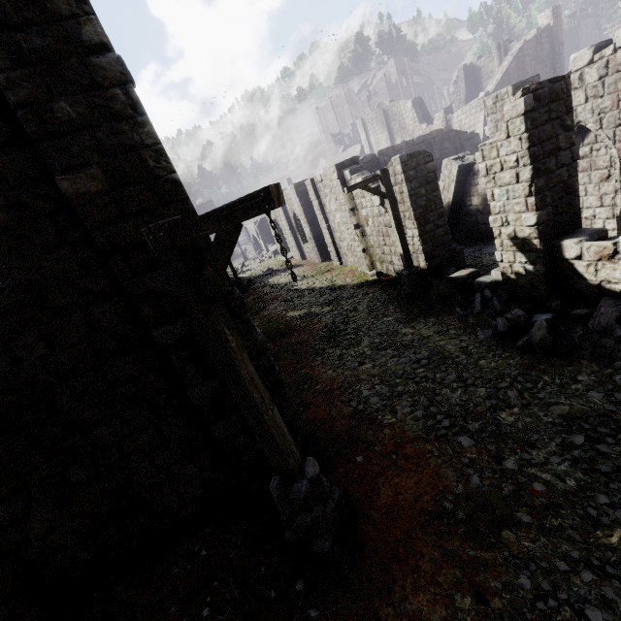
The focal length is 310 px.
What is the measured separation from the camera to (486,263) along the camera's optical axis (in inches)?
508

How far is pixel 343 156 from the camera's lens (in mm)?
51469

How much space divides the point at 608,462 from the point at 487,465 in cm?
150

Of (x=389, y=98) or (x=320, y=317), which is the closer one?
(x=320, y=317)

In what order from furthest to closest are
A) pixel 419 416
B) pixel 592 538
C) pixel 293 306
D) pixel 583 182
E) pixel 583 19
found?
pixel 583 19 → pixel 293 306 → pixel 583 182 → pixel 419 416 → pixel 592 538

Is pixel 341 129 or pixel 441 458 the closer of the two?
pixel 441 458

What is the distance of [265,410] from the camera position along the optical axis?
152 inches

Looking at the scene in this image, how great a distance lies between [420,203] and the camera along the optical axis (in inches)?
440

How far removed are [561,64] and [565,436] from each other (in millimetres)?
41490

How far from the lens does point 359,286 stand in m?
15.5

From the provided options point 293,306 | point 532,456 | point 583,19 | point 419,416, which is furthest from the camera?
point 583,19

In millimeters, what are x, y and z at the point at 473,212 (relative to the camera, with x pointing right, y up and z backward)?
(8191, 4915, -15648)

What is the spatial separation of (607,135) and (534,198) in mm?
5689

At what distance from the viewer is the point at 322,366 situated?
942 centimetres

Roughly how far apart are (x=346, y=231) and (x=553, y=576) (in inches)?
629

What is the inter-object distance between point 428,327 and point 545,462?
5216 millimetres

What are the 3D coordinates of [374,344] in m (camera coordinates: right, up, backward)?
(1.97, -1.07, -9.60)

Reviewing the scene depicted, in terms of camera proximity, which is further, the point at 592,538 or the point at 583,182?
the point at 583,182

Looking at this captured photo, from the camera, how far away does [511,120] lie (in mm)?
6586

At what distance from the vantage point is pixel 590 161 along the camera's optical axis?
10.4 metres

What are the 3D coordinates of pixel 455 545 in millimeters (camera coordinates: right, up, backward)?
(1851, -3003, -3963)

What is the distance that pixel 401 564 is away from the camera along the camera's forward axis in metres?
3.96

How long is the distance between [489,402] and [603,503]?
217 centimetres
